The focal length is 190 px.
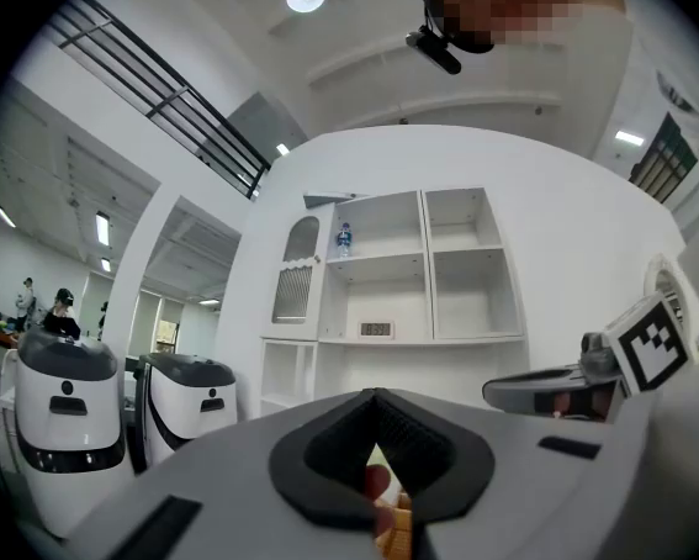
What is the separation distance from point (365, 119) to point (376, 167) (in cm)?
351.9

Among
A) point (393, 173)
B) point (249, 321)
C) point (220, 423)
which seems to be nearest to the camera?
point (220, 423)

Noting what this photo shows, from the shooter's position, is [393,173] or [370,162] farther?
[370,162]

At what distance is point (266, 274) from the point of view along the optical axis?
4.693ft

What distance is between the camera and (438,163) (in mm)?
1072

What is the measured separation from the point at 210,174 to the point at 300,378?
6.872ft

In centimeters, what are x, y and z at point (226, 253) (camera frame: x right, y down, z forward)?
(-198.2, -44.2, 274.9)

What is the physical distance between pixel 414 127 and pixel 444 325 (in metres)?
1.69

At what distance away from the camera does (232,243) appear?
2.43 meters

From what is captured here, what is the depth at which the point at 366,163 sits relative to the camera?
138.4cm

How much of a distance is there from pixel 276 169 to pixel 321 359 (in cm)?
248.9

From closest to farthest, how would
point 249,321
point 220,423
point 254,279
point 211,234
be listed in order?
point 220,423 → point 249,321 → point 254,279 → point 211,234

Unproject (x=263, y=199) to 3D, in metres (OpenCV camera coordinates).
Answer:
(-1.005, -0.937, 2.010)

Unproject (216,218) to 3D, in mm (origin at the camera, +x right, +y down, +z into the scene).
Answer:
(-1360, -630, 1680)

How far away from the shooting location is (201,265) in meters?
3.21

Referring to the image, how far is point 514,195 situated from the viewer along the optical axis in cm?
76.8

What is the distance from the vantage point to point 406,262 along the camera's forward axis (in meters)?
0.70

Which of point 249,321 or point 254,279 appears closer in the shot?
point 249,321

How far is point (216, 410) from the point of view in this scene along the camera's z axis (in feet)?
2.72

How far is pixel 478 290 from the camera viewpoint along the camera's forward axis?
2.323 ft

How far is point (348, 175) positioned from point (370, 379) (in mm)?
1458

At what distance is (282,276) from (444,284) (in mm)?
736
